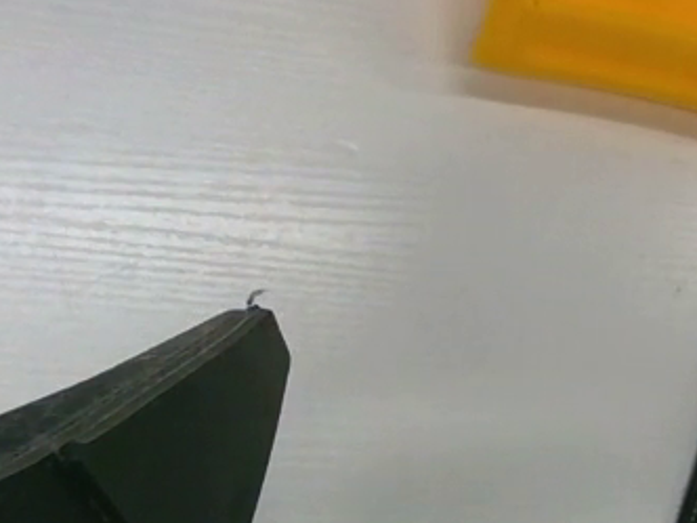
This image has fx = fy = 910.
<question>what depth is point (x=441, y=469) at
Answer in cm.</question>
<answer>30.5</answer>
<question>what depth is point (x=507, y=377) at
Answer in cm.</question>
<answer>31.1</answer>
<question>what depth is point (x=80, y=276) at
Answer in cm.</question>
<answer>29.5</answer>
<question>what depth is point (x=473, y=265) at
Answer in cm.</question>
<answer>31.3</answer>
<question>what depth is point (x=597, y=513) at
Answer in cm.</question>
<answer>31.1</answer>
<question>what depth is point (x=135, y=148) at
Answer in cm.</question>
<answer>30.1</answer>
